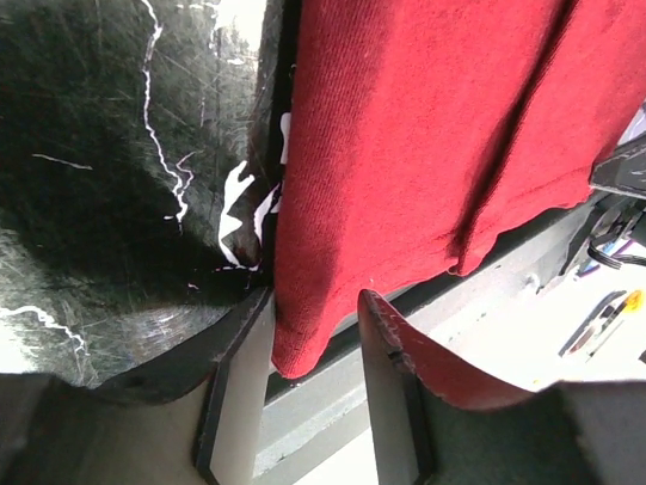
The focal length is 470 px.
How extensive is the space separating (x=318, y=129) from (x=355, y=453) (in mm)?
297

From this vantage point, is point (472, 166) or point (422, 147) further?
point (472, 166)

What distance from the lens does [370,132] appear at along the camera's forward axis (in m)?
0.113

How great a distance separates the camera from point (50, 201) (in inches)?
3.44

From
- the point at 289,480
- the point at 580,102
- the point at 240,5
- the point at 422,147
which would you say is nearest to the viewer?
the point at 240,5

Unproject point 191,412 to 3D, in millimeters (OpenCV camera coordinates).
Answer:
(-18, 23, 63)

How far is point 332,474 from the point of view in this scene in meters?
0.341

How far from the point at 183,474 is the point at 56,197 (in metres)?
0.057

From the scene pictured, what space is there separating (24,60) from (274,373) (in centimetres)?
15.9

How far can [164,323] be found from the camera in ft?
0.424

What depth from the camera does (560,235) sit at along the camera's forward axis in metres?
0.333

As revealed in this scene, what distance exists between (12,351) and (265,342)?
63 mm

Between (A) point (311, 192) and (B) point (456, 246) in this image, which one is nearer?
(A) point (311, 192)

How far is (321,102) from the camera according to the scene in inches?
3.99

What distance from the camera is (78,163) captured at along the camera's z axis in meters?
0.086

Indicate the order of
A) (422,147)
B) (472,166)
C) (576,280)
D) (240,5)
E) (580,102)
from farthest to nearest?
(576,280) > (580,102) > (472,166) > (422,147) > (240,5)

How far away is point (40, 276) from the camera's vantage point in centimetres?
9.6

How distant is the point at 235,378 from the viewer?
3.67 inches

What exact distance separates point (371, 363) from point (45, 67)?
3.75 inches

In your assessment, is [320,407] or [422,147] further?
[320,407]

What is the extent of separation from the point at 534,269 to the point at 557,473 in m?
0.331

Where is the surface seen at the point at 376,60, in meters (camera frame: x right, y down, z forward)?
(0.011, -0.039, 0.099)

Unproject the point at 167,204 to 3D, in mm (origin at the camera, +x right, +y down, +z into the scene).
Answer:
(-35, -9, 105)
